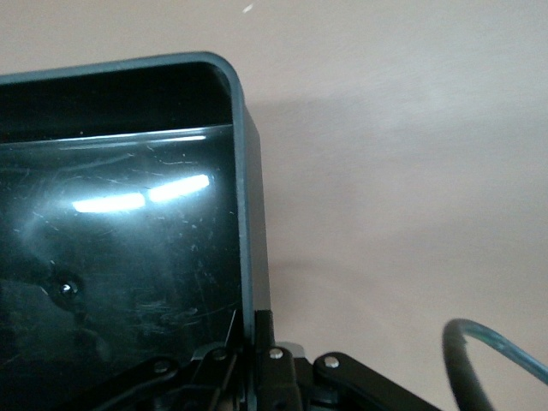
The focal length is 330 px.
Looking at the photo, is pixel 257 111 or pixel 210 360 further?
pixel 257 111

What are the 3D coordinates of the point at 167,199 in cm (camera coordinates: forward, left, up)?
(22.4, 7.4, 0.5)

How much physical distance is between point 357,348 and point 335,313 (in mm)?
37

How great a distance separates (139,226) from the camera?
22.9cm

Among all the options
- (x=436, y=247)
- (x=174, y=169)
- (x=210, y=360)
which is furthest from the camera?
(x=436, y=247)

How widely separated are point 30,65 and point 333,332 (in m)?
0.310

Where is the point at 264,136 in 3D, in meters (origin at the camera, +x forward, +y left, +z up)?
(0.250, 0.009, 0.053)

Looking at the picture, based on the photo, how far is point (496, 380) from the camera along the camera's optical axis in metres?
0.284

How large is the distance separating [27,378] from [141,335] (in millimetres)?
99

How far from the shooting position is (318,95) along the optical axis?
24.7 centimetres

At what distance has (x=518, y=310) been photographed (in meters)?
0.275

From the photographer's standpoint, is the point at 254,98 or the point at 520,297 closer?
the point at 254,98

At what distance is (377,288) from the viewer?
0.270m

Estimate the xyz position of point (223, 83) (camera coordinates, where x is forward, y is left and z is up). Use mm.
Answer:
(141, 23, 53)

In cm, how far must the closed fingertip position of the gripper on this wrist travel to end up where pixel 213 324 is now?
7.8

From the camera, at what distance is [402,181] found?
0.257 meters

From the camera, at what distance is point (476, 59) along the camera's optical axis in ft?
0.803

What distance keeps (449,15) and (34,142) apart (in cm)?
30.8

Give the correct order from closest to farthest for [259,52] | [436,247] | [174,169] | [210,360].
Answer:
[210,360]
[174,169]
[259,52]
[436,247]

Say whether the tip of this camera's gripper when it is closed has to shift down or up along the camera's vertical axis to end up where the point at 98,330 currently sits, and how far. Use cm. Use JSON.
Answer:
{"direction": "down", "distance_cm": 3.1}

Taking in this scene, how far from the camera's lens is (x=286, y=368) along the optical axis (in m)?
0.108

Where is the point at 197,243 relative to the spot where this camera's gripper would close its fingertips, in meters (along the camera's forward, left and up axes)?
(0.062, 0.043, 0.035)

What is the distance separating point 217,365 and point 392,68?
9.10 inches

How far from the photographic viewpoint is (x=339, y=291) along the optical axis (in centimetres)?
27.0

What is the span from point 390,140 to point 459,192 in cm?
7.0

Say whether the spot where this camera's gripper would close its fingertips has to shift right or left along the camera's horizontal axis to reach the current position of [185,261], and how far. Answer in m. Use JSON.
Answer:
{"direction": "left", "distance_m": 0.052}

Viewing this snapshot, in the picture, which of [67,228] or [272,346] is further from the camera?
[67,228]
